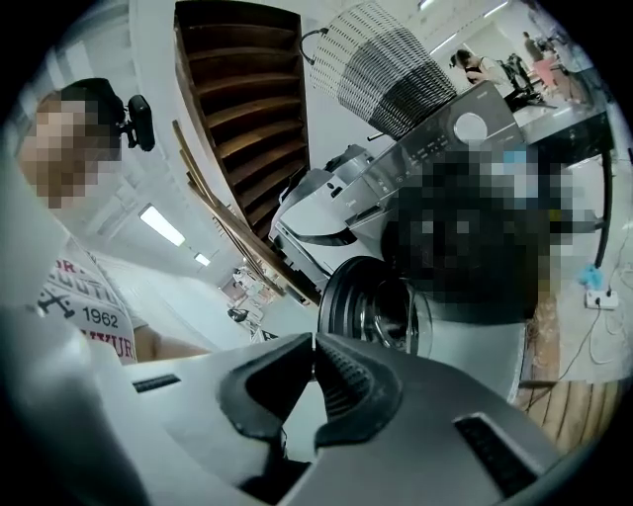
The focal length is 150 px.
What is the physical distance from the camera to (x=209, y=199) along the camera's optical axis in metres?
1.523

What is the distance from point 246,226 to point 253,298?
8.725ft

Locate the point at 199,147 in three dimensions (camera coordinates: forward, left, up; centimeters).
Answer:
(92.0, 102.6, 95.6)

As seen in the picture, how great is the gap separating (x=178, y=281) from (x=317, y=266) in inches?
104.53

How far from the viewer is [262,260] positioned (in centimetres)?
178.5

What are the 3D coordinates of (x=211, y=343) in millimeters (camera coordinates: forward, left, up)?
(1353, 1210, -983)

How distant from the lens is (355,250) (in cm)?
87.5

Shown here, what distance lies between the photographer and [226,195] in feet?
4.362

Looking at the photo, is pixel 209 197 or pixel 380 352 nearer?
pixel 380 352

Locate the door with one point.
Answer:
(361,295)

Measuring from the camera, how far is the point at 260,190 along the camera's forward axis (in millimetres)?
1541

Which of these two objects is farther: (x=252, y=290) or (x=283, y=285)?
(x=252, y=290)

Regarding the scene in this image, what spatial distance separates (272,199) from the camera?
71.61 inches

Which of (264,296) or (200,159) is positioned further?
(264,296)

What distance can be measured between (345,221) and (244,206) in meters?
1.290

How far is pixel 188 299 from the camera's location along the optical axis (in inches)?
72.54

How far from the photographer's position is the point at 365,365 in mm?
65

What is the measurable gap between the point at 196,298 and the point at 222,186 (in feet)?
6.838
